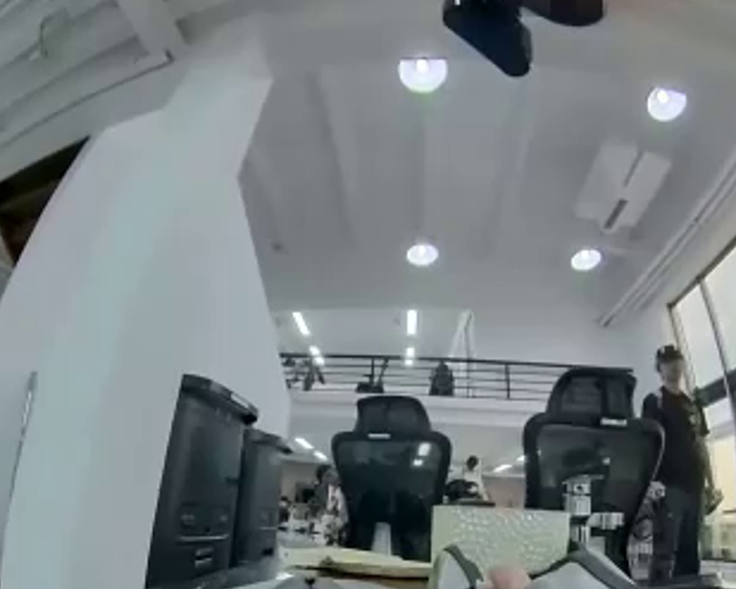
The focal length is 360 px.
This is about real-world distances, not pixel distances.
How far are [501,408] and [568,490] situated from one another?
21.774 ft

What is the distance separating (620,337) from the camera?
7.26 meters

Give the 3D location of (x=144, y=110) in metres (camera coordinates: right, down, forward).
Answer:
(-1.108, -1.042, 1.691)

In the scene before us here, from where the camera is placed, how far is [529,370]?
280.12 inches

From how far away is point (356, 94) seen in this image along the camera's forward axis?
4567mm

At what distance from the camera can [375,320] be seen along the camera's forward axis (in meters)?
7.55

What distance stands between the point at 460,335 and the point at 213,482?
695.9 cm

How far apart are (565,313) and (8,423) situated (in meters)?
8.75

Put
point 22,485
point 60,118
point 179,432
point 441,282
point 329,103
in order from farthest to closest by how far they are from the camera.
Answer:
point 441,282
point 329,103
point 60,118
point 179,432
point 22,485

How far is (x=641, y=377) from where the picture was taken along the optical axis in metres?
6.77

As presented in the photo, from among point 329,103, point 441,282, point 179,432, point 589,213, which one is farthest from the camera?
point 441,282

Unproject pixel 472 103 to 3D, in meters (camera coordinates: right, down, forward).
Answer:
(1.327, -2.423, 4.579)

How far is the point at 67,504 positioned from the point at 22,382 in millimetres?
1002

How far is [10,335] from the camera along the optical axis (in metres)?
1.05

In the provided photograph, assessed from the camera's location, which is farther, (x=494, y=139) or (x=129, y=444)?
(x=494, y=139)

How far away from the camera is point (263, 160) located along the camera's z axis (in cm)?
535.3

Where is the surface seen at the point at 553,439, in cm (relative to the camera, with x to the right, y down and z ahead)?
(60.2, 42.1, 103.3)

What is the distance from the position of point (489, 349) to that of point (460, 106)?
4.58 meters

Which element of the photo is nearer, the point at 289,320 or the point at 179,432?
the point at 179,432

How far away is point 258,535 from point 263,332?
8.228 feet

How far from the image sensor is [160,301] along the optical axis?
765 mm

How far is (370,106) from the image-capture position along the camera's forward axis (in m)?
4.69

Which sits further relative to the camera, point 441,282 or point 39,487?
point 441,282
